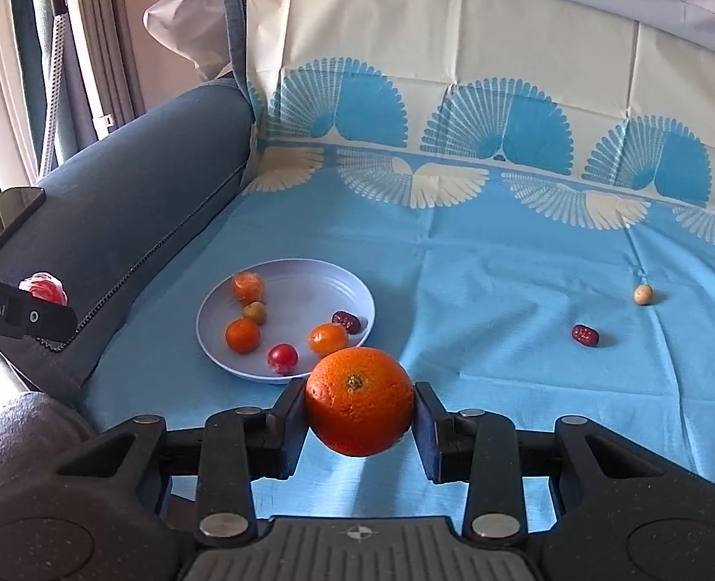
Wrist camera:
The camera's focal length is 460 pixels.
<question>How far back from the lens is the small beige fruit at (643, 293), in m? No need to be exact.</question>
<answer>0.51 m.</answer>
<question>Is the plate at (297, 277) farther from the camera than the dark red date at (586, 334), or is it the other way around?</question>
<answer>The plate.</answer>
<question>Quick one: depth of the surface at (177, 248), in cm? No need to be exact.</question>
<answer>64 cm.</answer>
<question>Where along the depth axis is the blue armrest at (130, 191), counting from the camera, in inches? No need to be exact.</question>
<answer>22 in.</answer>
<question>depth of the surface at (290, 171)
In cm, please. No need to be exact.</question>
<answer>83 cm.</answer>
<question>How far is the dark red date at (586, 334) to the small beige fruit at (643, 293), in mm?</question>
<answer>130 mm.</answer>
